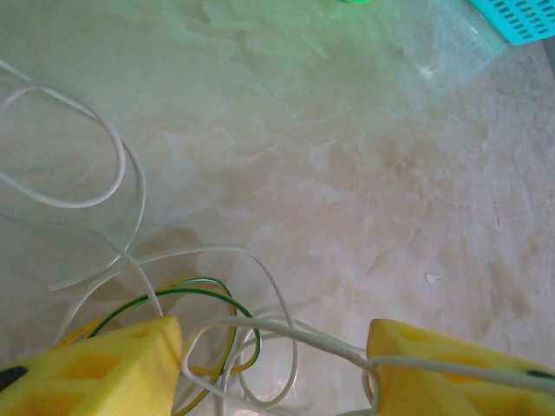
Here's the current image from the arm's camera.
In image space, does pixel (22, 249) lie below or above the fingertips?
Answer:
above
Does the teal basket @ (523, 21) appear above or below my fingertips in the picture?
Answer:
above
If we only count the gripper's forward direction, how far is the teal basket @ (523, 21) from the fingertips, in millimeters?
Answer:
~312mm
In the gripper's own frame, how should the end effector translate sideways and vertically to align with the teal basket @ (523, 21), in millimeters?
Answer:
right 244mm and up 94mm
